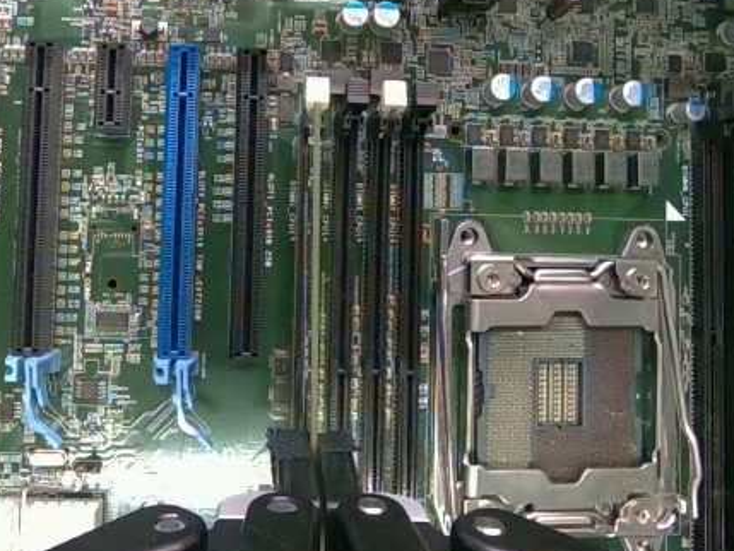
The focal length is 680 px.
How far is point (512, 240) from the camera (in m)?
0.207
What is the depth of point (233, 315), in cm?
20.0
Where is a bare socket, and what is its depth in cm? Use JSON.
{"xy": [558, 382], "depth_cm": 20.4}
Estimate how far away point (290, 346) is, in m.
0.202
